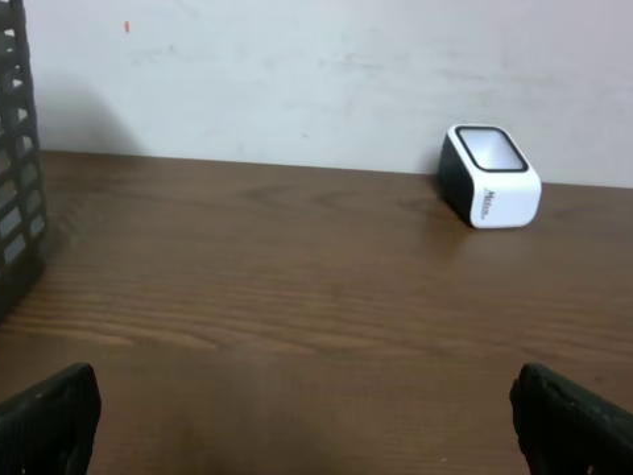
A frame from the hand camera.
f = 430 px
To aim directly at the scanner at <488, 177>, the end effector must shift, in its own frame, down.
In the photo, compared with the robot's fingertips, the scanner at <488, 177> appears higher.
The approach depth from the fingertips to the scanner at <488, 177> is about 38.6 cm.
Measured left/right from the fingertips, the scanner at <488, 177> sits 20.7 cm to the right.
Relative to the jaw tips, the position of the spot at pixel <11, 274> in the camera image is higher.
